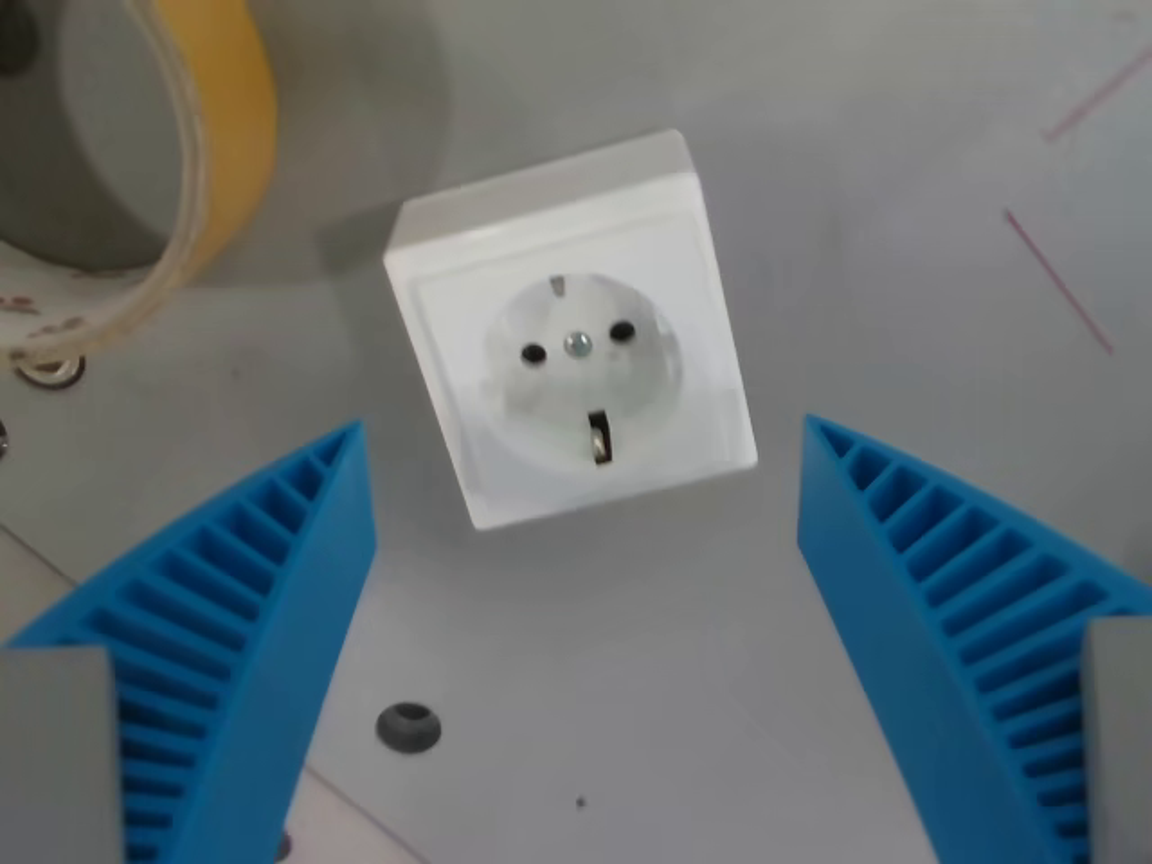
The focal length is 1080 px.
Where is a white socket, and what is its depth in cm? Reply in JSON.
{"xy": [558, 288], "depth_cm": 20.8}
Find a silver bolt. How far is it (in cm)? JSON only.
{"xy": [578, 342], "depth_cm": 22.4}
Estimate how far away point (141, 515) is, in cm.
27.6
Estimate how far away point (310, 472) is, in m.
0.138
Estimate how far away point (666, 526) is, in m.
0.279
